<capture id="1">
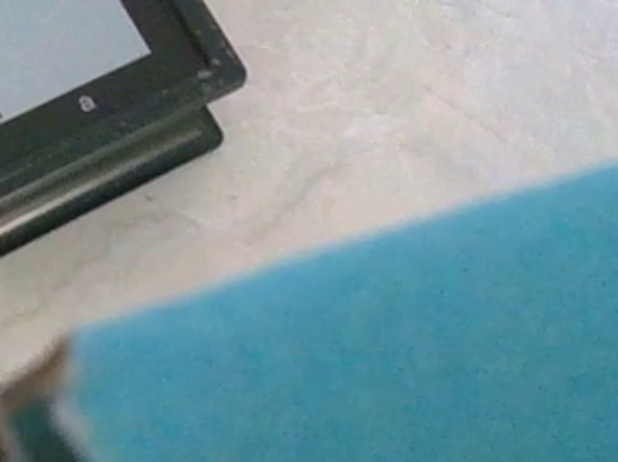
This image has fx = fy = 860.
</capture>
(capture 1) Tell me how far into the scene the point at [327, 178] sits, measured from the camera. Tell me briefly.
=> Depth: 0.267 meters.
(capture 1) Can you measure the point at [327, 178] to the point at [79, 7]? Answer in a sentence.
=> My estimate is 0.089 meters.
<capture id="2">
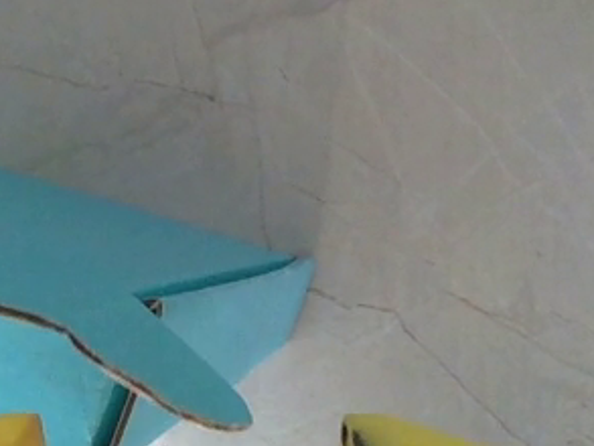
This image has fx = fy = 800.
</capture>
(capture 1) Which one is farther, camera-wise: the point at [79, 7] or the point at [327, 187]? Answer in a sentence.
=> The point at [327, 187] sits farther back.
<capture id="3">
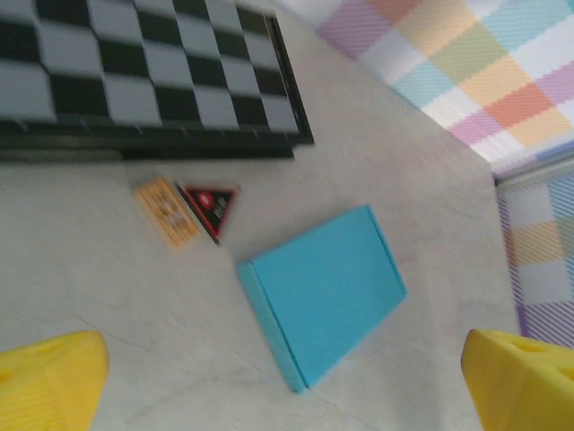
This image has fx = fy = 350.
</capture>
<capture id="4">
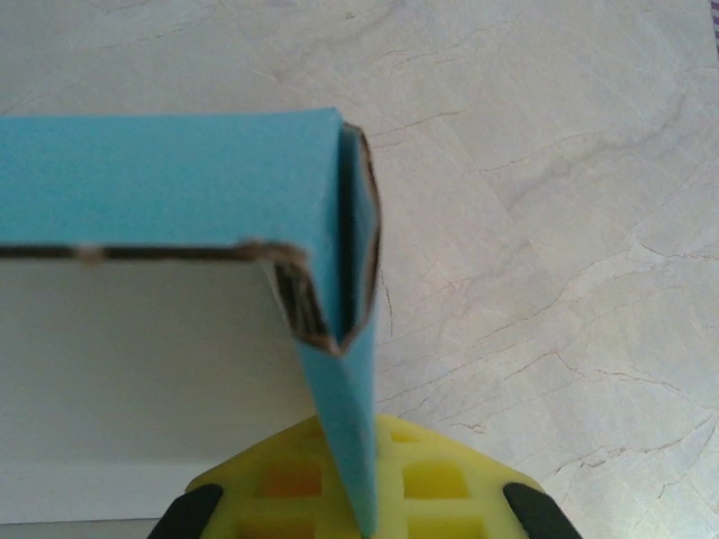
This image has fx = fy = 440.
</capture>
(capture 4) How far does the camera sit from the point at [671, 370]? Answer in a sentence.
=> The depth is 0.288 meters.
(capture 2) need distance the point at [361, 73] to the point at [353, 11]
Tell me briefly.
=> Roughly 0.019 meters.
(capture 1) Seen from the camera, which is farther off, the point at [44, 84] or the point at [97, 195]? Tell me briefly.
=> Looks like the point at [97, 195].
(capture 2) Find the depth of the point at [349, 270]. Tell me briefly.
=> Close to 0.239 meters.
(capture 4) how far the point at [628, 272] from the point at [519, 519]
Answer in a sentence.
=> My estimate is 0.269 meters.
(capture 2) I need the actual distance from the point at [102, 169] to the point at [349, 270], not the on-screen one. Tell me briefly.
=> Around 0.084 meters.
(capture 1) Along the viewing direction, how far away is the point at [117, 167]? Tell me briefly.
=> 0.239 meters or so.
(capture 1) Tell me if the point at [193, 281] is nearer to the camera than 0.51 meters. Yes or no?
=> yes
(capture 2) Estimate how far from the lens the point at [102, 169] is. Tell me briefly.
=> About 0.252 meters.
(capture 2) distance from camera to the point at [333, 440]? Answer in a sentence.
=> Its depth is about 0.243 meters.
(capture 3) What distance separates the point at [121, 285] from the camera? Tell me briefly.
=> Roughly 0.285 meters.
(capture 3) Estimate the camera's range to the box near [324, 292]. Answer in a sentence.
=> It's roughly 0.369 meters from the lens.
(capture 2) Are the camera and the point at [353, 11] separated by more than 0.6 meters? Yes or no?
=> no
